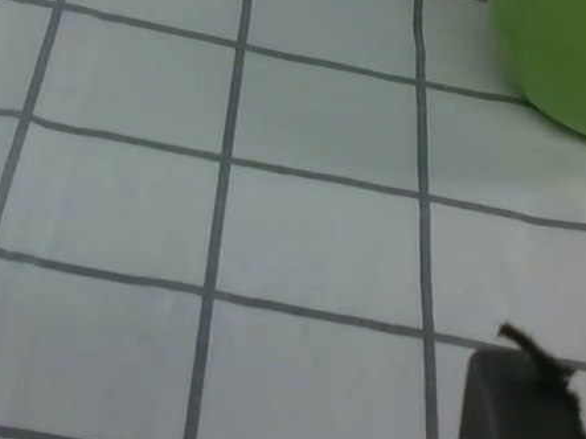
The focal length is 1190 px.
**depth from camera for point (246,328)**
24.7 centimetres

**depth from camera for point (208,369)**
23.9 centimetres

**depth from camera for point (347,314)**
25.6 centimetres

**depth from camera for point (91,214)**
25.5 centimetres

**depth from camera for point (274,347)**
24.6 centimetres

**depth from camera for point (64,385)**
22.8 centimetres

**Estimate the true distance between point (472,299) and point (347,314).**
3.0 centimetres

